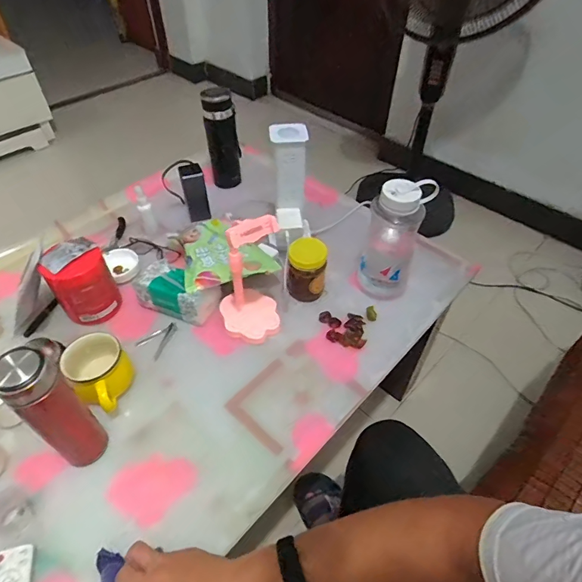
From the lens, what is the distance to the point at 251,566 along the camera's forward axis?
17.60 inches

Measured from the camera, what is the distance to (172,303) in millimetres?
763

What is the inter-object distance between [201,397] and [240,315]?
0.583 feet

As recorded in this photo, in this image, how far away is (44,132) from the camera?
7.644ft

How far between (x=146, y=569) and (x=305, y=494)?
0.655 m

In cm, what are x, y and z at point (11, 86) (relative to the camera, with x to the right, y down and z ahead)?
(-140.4, -103.0, 207.7)

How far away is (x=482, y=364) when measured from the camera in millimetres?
1534

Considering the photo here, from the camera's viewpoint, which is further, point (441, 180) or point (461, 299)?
point (441, 180)

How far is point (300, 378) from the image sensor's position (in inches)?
28.60

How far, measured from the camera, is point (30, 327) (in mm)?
779

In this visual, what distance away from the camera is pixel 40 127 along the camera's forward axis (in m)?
2.302

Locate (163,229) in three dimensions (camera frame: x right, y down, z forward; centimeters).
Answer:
(-30.4, -14.7, 98.7)

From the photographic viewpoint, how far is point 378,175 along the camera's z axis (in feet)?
8.331

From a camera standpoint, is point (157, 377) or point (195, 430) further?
point (157, 377)

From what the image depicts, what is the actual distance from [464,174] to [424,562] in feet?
7.887

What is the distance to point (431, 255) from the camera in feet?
3.066

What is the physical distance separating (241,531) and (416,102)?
5.136 feet

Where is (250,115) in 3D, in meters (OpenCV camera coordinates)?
(-0.197, -0.855, 2.018)

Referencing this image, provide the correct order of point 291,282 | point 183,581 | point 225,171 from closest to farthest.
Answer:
point 183,581
point 291,282
point 225,171

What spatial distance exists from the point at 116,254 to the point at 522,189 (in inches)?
93.65

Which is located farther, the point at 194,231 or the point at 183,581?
the point at 194,231

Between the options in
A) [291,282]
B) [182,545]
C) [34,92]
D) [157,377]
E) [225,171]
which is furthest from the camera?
[34,92]

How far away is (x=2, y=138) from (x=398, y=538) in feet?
8.553
